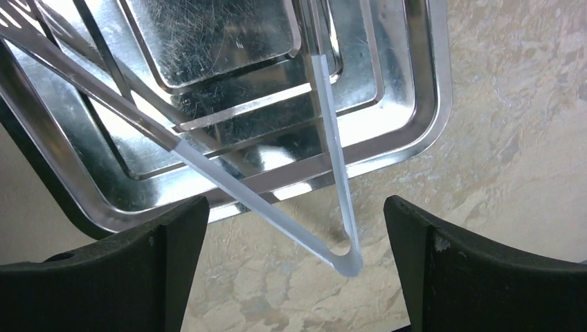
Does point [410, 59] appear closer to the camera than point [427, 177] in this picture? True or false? True.
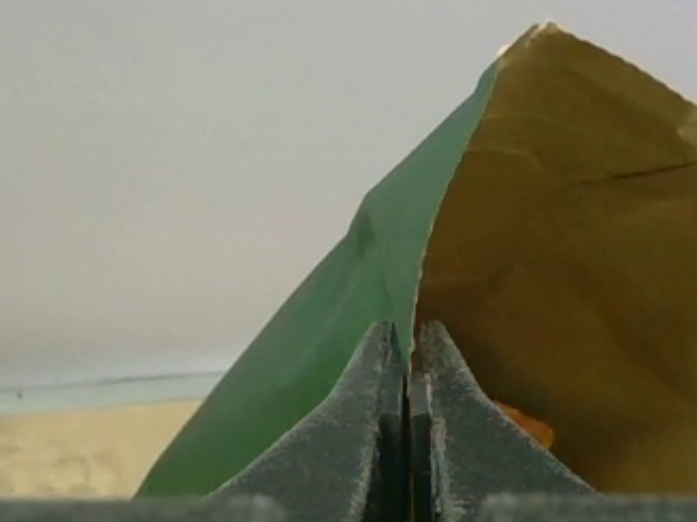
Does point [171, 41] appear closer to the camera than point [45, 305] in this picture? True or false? True.
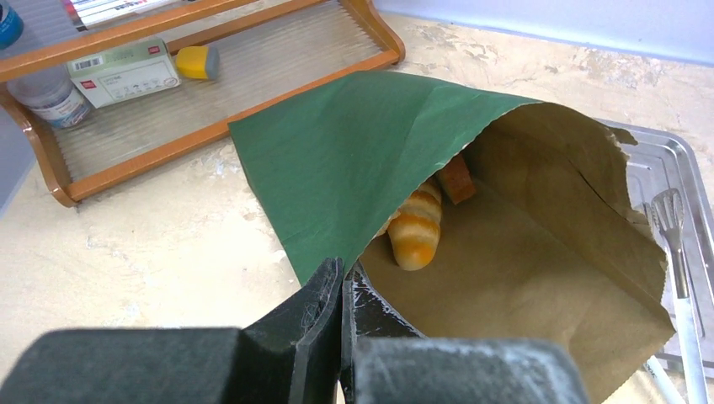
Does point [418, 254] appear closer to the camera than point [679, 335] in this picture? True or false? True.
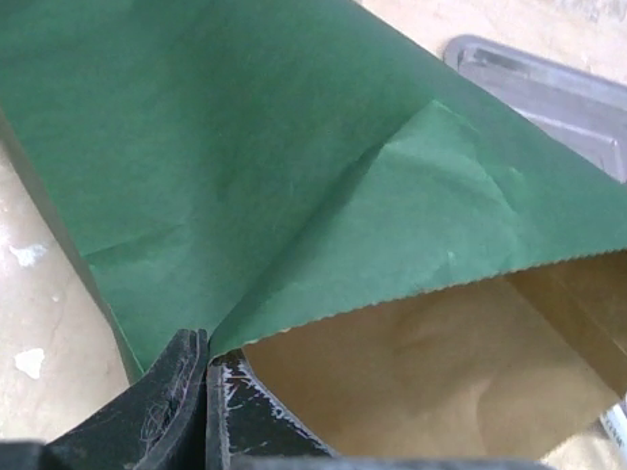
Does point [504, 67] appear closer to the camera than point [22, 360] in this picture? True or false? False.
